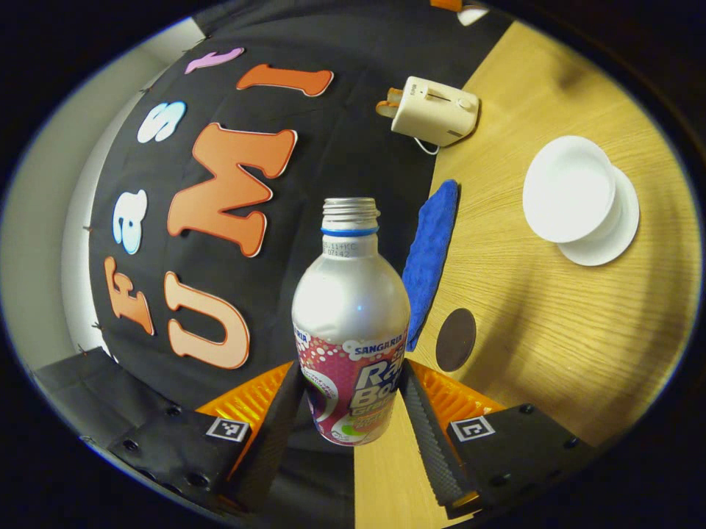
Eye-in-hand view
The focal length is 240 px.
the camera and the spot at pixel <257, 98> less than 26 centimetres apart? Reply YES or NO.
NO
